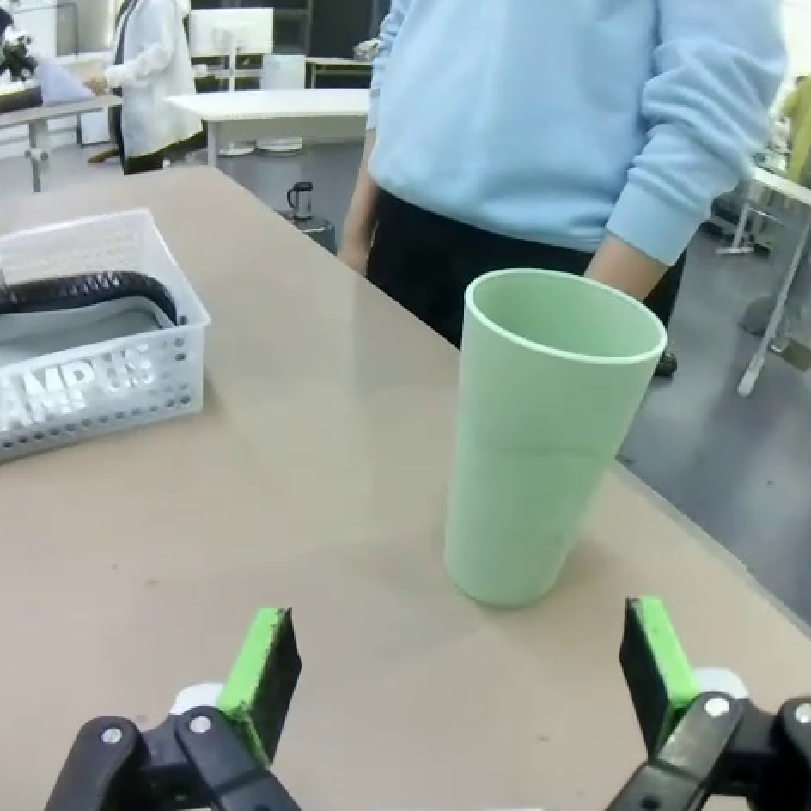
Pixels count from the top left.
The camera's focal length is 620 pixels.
what is distance of the cup @ (545, 439) to the camera
Reply in plain English.
It's 0.246 m away.
Would the cup @ (545, 439) go between two walls 0.2 m apart? Answer yes or no.
yes
How long is the cup @ (545, 439)? Reply in plain English.
around 0.165 m
